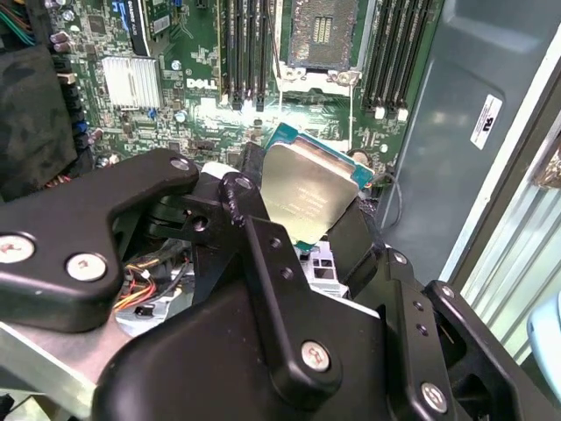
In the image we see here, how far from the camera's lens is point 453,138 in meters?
0.244

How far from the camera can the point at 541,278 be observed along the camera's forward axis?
457 mm

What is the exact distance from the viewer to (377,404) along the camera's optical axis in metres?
0.067

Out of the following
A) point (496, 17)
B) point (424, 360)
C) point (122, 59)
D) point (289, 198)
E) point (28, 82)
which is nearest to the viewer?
point (424, 360)

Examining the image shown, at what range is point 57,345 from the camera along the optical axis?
0.056 metres

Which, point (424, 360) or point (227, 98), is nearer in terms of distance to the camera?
point (424, 360)

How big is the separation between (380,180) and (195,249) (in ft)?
0.935

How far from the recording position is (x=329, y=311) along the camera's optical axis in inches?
3.27

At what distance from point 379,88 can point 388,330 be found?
0.850 ft

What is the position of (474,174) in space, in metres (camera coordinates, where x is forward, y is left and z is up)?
(0.215, -0.122, 0.022)

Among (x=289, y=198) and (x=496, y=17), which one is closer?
(x=289, y=198)

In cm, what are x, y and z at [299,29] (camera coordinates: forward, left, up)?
(27.6, -1.6, 14.3)

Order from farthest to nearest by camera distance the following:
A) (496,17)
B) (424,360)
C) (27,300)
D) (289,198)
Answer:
(496,17), (289,198), (424,360), (27,300)

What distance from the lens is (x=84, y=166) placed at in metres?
0.334

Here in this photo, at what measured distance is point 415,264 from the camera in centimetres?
29.0

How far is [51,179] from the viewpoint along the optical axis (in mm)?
284

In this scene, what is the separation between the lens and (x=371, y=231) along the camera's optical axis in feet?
0.430

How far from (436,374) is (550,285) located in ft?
1.693

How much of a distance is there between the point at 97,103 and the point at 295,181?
259mm

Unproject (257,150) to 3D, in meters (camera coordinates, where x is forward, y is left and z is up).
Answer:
(0.142, 0.009, 0.024)

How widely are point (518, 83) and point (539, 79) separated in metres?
0.027

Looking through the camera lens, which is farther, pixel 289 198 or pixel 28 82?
pixel 28 82

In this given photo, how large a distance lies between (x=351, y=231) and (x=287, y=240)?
58 mm
